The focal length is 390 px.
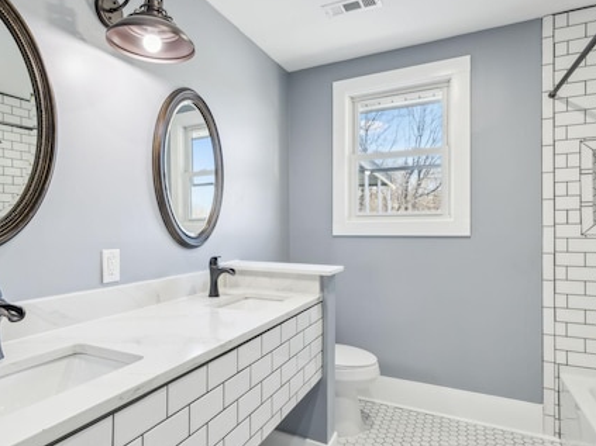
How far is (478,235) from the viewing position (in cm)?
263

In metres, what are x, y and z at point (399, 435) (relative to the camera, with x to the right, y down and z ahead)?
(0.58, 1.26, 2.35)

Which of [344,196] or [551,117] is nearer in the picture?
[551,117]

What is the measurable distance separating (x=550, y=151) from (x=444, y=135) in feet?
1.95

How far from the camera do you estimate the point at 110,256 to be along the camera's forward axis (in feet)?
4.76

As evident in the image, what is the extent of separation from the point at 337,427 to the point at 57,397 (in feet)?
6.45

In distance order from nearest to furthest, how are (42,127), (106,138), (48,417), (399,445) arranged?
(48,417) → (42,127) → (106,138) → (399,445)

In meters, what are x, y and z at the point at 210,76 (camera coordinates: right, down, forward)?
(-0.49, -0.81, 2.14)

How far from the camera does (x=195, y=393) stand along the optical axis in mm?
964

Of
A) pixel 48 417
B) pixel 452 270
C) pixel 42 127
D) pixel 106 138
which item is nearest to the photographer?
pixel 48 417

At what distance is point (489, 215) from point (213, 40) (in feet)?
6.50

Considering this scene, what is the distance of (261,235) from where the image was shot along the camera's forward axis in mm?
2669

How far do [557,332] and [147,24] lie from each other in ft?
8.76

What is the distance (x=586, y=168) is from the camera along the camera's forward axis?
2.43 metres

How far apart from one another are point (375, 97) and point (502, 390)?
83.2 inches

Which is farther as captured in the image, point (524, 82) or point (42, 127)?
point (524, 82)

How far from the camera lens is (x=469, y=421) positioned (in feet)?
8.41

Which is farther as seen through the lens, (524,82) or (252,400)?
(524,82)

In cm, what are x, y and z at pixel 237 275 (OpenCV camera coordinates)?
(-33, 28, 207)

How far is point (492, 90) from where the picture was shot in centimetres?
261

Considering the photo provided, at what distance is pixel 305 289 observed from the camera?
1.89m

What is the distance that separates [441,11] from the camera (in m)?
2.39

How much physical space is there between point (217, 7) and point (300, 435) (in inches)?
91.8
